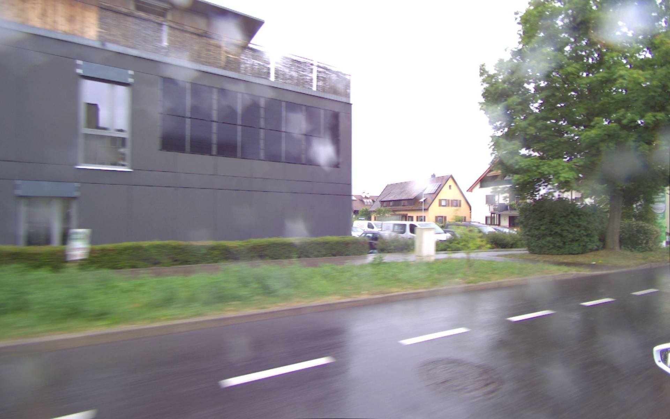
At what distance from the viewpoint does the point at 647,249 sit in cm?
1369

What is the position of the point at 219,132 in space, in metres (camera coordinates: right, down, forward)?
(-4.17, -2.70, 12.12)

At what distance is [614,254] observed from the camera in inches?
472

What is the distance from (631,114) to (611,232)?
16.9 ft

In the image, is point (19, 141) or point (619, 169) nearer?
point (19, 141)

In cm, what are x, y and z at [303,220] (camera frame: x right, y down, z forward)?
(-137, 32, 1397)

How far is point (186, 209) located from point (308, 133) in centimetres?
552

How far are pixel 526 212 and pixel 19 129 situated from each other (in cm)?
1690

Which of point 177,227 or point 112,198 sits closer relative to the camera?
point 112,198

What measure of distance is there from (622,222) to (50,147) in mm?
20622

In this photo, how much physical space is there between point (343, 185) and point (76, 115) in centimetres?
945

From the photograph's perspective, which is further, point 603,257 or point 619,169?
point 619,169

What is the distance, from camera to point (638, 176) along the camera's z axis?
39.7 feet

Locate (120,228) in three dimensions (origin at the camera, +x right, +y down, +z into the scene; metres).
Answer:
(-6.68, 0.47, 10.60)

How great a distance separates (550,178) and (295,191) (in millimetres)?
8895

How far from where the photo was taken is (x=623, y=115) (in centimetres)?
967

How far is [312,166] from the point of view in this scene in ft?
46.7

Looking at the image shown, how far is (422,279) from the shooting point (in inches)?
272

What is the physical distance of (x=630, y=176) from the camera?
41.5ft

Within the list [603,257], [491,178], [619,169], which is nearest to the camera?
[603,257]

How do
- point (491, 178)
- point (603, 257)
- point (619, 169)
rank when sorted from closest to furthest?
point (603, 257) → point (619, 169) → point (491, 178)

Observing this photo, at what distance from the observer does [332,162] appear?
14655 millimetres

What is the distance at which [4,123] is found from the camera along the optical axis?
917 cm
